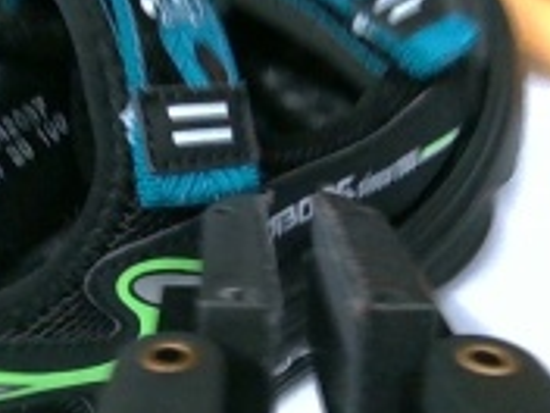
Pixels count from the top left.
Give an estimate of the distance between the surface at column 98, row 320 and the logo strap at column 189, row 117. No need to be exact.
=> It comes to 3 centimetres.
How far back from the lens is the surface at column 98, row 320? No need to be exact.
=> Approximately 9 centimetres.
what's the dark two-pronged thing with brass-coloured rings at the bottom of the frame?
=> The gripper's jaws
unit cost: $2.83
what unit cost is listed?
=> The listed unit cost is $2.83.
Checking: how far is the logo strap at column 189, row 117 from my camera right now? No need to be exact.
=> Maybe 10 centimetres.
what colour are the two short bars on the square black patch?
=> The two bars are white.
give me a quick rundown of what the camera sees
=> A close-up of a mostly black sandal with blue straps and green trim fills most of the view. Two dark gripper jaws reach in from the bottom edge, over the side of the sandal. A patch of plain white surface shows at the right.
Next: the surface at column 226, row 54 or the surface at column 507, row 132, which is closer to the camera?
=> The surface at column 226, row 54 is in front.
